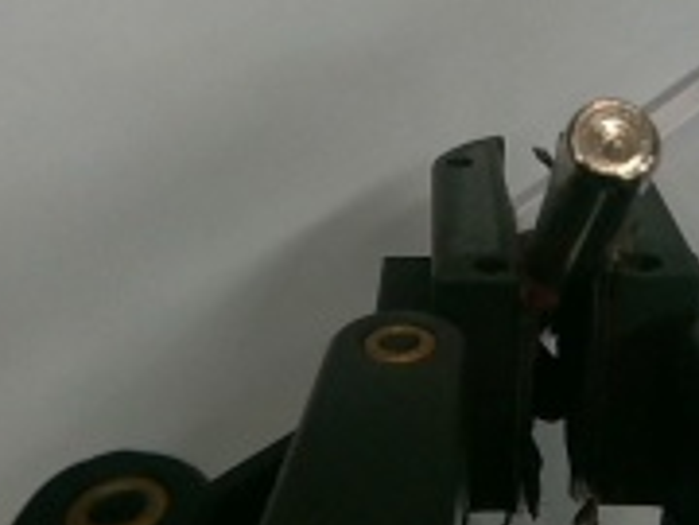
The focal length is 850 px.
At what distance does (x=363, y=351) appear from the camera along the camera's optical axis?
2.95 inches

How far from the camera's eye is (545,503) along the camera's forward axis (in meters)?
0.09

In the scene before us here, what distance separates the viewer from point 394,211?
0.13 meters

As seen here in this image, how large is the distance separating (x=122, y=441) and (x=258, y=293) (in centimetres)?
2.6

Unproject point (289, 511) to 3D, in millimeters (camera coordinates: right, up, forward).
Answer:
(-4, -16, 58)

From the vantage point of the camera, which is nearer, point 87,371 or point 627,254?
point 627,254

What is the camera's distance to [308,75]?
0.438ft

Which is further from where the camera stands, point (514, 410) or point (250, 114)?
point (250, 114)

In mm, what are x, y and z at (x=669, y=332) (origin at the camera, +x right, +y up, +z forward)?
(30, -7, 77)

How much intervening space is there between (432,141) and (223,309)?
4.0cm

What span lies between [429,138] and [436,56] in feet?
0.05

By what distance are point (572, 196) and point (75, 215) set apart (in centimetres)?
8.2

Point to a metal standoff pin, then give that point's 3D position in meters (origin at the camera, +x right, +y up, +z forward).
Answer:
(588, 184), at (0.021, 0.007, 0.072)

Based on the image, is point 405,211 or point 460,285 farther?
point 405,211

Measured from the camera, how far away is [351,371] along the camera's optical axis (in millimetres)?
72

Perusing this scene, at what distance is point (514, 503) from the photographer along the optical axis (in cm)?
8.2

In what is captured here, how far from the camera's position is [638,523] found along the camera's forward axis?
93 millimetres

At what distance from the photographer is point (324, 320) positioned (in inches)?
4.80
